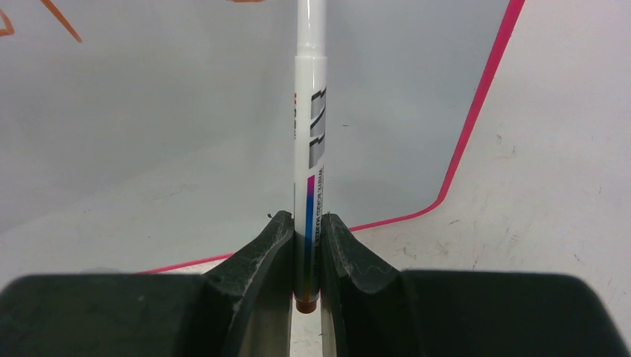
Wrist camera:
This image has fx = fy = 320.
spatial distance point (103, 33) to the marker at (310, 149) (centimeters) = 7.5
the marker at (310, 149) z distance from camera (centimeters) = 11.2
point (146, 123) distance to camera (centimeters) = 13.8
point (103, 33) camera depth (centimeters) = 10.1
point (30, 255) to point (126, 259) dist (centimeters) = 5.8
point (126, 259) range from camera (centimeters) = 24.6
